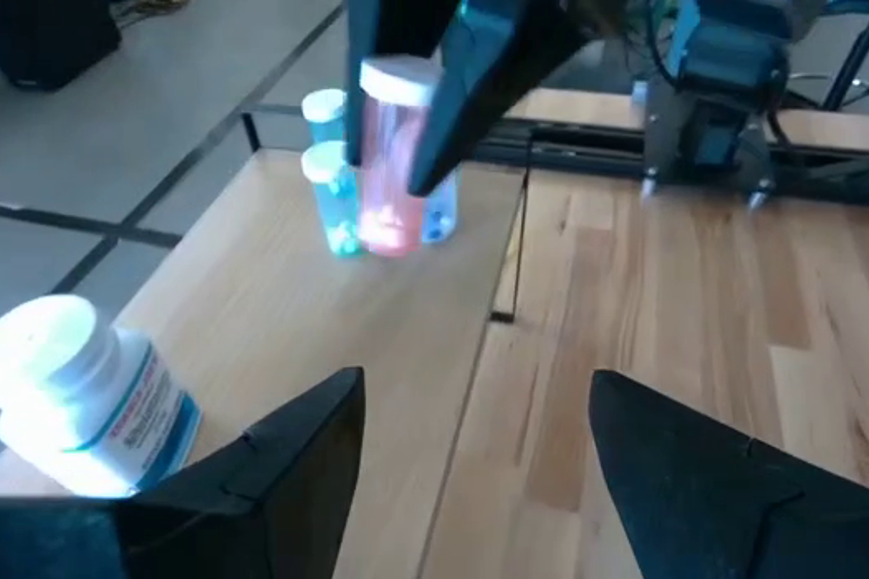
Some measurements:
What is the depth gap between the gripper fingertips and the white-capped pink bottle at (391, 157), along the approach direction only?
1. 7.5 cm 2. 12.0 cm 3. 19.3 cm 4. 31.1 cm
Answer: 1.
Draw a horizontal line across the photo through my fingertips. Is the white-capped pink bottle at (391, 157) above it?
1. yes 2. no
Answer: 1.
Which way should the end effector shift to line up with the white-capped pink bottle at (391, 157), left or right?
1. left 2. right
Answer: 1.
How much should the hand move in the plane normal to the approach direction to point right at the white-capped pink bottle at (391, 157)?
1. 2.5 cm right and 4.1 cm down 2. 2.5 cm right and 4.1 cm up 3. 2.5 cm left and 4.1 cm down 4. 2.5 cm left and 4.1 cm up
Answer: 4.
